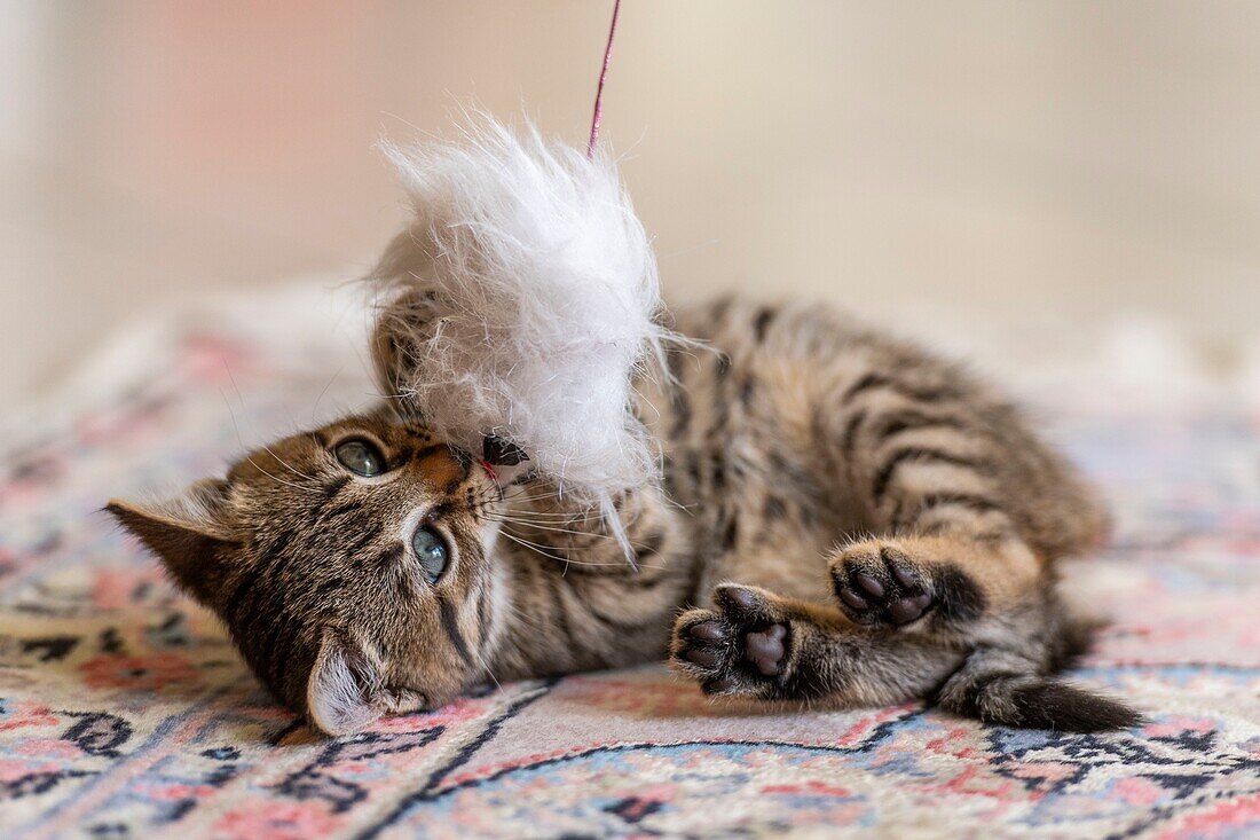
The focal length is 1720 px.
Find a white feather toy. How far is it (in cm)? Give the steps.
Position in the image: (524, 306)
Edges: (466, 133), (621, 538)
Size in pixels = √((621 − 466)² + (538 − 133)²) = 434 px
True size ≈ 10.7 cm
Depth = focal length × true size / size in pixels = 1720 × 10.7 / 434 = 42.4 cm
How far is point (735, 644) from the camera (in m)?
0.443
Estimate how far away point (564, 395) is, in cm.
42.3
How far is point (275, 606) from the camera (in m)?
0.433
